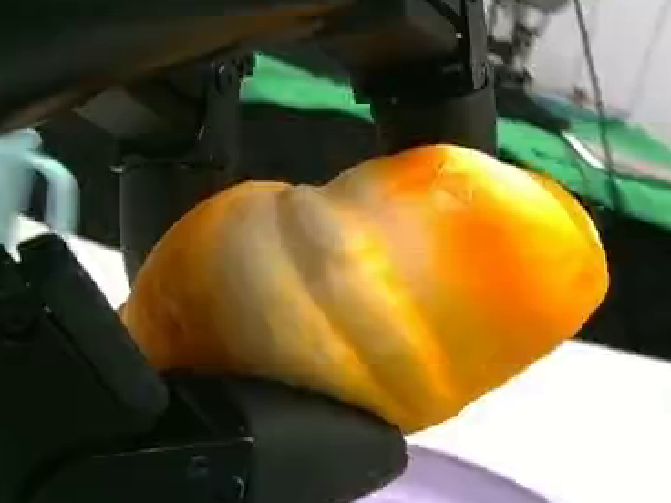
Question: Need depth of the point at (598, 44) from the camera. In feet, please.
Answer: It's roughly 6.3 feet from the lens.

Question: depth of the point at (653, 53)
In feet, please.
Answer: About 6.3 feet.

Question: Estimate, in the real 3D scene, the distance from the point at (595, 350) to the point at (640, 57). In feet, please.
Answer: Approximately 5.5 feet.

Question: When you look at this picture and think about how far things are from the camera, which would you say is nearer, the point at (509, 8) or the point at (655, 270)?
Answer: Going with the point at (655, 270).

